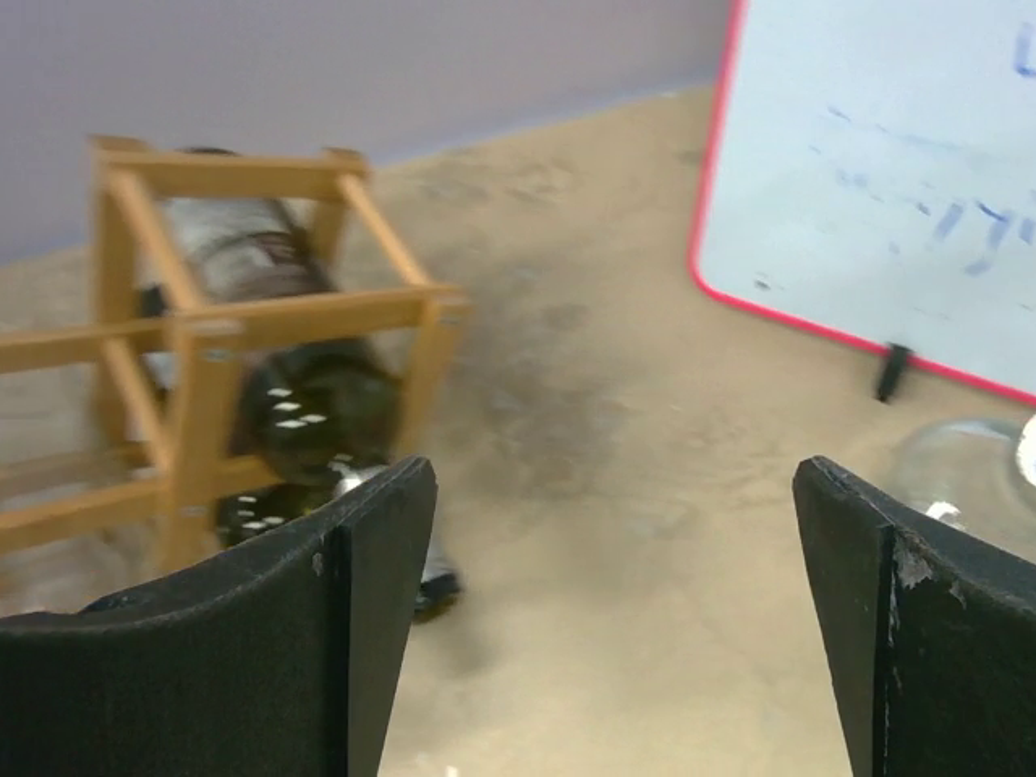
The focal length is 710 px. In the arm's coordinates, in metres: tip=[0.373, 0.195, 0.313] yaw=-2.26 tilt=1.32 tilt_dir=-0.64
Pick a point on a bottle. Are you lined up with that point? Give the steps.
Bottle: pixel (1030, 484)
Spot straight below the gripper: (716, 627)
Offset right in the picture ≈ 0.108 m
Offset up in the picture ≈ 0.012 m
Picture right, in the arm's axes = (cos(yaw), sin(yaw)) = (cos(-2.26), sin(-2.26)) = (-0.636, -0.772)
Picture up, in the arm's axes = (-sin(yaw), cos(yaw)) = (0.772, -0.636)
Move = offset right * picture right + offset up * picture up = 0.108 * (-0.636, -0.772) + 0.012 * (0.772, -0.636) = (-0.059, -0.091) m
Target = tip + move = (0.373, 0.195) + (-0.059, -0.091) = (0.314, 0.104) m
Distance to move = sqrt((-0.059)^2 + (-0.091)^2) = 0.108 m
Lined up (within 0.02 m)? 0.108 >= 0.02, so no
